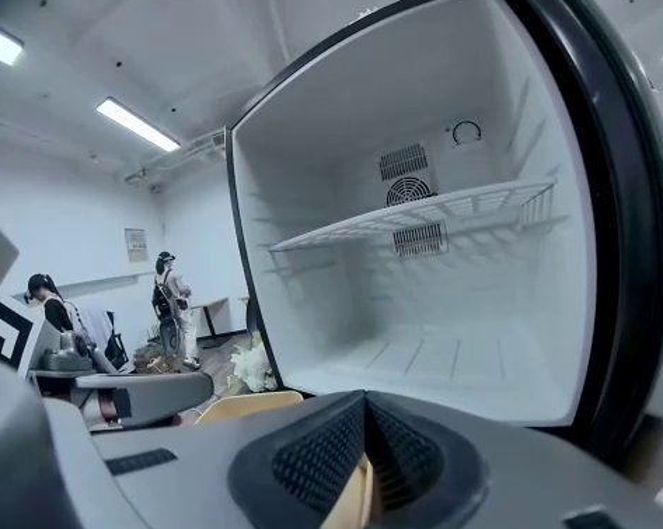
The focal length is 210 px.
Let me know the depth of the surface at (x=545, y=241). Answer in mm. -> 152 mm
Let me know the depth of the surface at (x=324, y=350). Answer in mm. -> 383 mm
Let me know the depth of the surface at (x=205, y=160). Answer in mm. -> 3678 mm
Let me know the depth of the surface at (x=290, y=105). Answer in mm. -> 272 mm
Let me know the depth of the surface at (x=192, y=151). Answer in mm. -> 3070 mm
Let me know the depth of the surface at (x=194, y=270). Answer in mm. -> 3767 mm
